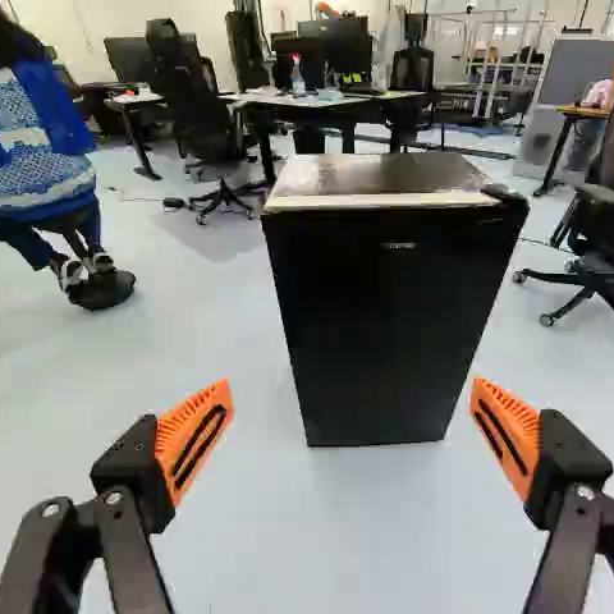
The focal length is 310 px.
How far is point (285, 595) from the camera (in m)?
0.723
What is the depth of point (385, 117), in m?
2.366
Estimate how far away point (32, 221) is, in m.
1.167
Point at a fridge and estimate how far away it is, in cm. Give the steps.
Pixel: (390, 320)
Opposite edges: (277, 300), (495, 297)
Size in the image = sqrt((495 - 277)^2 + (300 - 297)^2) = 218 px
True size: about 45.2 cm
Depth = focal length * true size / size in the image = 310 * 45.2 / 218 = 64.3 cm
